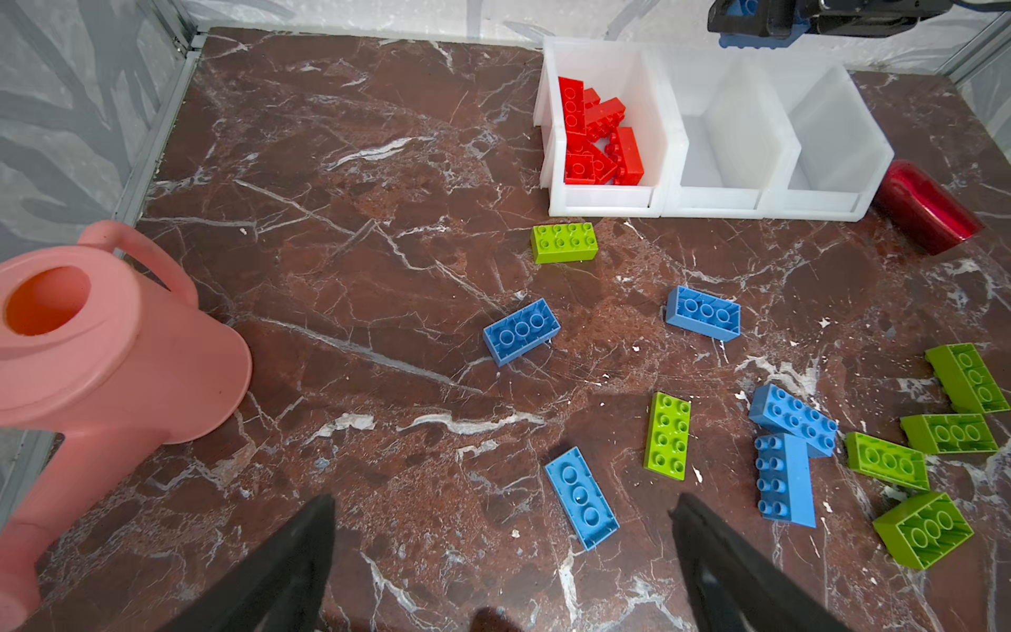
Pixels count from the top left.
In a NumPy image array indexed as img[row, col] with row 0 at the top, is the row index of the blue lego at pixel 700,312 larger than that of the green brick at pixel 924,527?

No

Which side of the green brick at pixel 924,527 would I tap, right or left as seen in the image, to move it closer to the blue brick at pixel 591,516?

Right

Does the blue lego at pixel 700,312 sit sideways between the green brick at pixel 924,527 and the image's left edge?

Yes

If a scanner read this picture from top to bottom, which of the green brick at pixel 924,527 or the blue lego at pixel 700,312 would get scanned first?

The blue lego

